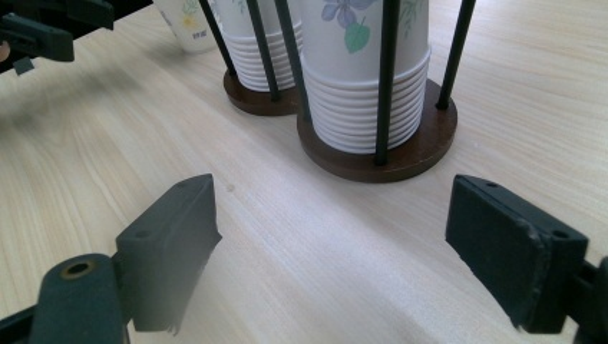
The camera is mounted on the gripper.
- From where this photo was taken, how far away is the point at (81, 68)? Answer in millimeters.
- About 373 mm from the camera.
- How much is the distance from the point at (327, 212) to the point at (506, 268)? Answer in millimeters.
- I get 117 mm.
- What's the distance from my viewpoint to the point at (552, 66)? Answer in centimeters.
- That's 23.2 cm.
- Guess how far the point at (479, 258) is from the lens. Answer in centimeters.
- Looks like 8.4 cm.
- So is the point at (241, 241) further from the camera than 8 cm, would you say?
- yes
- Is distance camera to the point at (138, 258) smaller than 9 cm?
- yes
